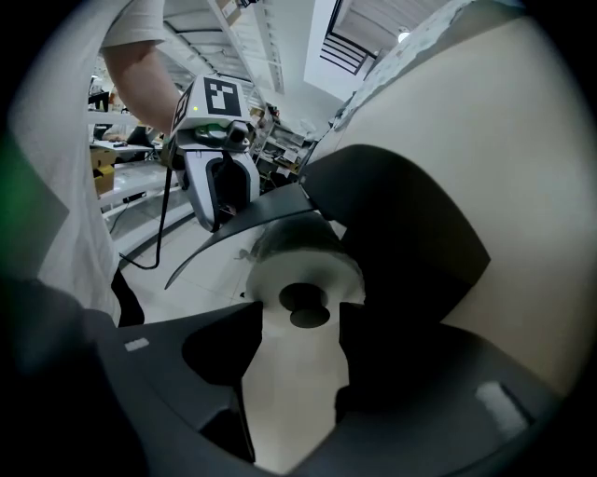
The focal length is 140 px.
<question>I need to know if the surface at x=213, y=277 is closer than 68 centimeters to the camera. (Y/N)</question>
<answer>N.</answer>
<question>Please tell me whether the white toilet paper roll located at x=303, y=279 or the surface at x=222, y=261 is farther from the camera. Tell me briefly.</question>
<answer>the surface at x=222, y=261</answer>
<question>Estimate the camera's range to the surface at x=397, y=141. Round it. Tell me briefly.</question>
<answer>Somewhere near 17 centimeters.</answer>
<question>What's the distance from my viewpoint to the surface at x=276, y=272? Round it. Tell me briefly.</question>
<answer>9 centimeters or so.</answer>
